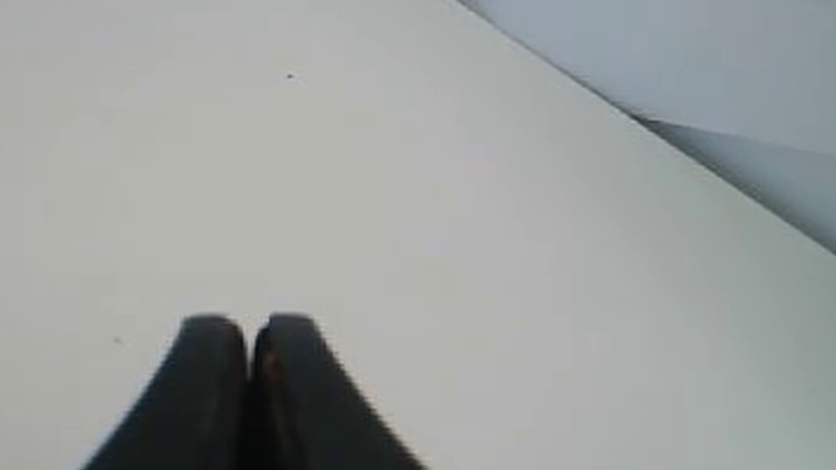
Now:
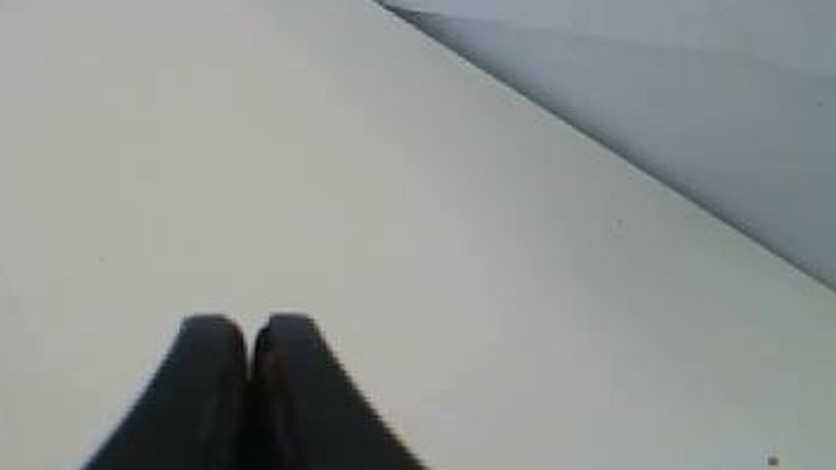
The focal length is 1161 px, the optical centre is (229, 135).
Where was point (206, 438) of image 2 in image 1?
on the gripper
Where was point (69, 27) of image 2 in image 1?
[307, 117]
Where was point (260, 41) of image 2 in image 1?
[497, 143]
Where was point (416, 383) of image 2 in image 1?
out of view
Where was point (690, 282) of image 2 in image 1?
out of view
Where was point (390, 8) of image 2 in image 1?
[634, 117]
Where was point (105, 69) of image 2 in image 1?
[341, 161]
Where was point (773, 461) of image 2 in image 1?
out of view
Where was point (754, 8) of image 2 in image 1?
out of view
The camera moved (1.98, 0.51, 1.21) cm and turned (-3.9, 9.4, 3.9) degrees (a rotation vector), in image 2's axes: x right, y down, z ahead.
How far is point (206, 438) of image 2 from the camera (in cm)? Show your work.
Match in image 1: it moves with the camera, so can't triangulate
Depth by eye ≈ 9.0 cm
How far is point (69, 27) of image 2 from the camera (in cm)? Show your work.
Match in image 1: (307, 117)
Lens distortion: small
Corrected for the turn = (307, 117) rotated by (3.9, -9.4, -3.9) degrees = (112, 39)
Disparity in x = 112 − 69 = 43 px
Pixels from centre = 112 − 229 = -117 px
Depth = (focal length × move right − pixels from centre × move ahead) ÷ disparity = (1161 × 1.98 − (-117) × 1.21) ÷ 43 = (2298.78 − (-141.57)) ÷ 43 = 2440.35 ÷ 43 = 56.8 cm
